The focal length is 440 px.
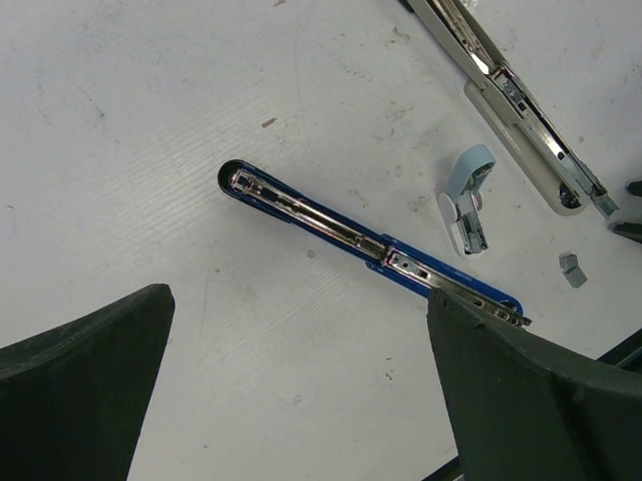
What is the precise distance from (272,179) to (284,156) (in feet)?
0.10

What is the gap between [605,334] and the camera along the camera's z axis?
415mm

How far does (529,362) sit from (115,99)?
1.092 ft

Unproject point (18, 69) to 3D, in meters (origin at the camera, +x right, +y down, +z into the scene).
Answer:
(-0.219, -0.124, 0.308)

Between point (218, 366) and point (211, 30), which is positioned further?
point (218, 366)

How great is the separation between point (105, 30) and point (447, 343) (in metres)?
0.33

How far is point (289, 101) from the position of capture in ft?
1.12

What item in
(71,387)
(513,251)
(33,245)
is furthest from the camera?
(513,251)

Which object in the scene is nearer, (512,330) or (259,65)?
(512,330)

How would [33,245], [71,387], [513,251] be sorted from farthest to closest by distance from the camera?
[513,251]
[33,245]
[71,387]

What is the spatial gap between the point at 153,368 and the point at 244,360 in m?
0.24

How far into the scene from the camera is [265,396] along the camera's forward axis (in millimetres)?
369

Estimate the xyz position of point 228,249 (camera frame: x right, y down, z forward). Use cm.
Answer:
(-7.5, 0.7, 34.9)

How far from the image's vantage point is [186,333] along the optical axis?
351 mm

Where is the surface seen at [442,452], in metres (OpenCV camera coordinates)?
(0.114, 0.198, 0.403)

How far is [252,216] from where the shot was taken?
34.9cm

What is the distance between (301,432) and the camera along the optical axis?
1.241 ft

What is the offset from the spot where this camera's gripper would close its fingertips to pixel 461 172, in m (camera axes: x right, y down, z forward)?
(0.109, -0.067, 0.166)

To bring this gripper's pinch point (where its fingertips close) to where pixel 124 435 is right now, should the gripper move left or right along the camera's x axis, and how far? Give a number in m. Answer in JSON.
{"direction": "left", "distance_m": 0.044}

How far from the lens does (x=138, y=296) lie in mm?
128

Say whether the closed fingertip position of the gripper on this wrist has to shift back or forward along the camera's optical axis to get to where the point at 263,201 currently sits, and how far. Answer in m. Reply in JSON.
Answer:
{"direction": "forward", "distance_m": 0.173}

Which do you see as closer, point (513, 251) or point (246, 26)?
point (246, 26)

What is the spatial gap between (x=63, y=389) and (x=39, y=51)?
319 millimetres

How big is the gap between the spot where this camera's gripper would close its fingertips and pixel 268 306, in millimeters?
216

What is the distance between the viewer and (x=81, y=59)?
1.032 feet

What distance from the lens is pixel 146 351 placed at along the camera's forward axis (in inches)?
4.96

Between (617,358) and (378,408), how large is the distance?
0.24 metres
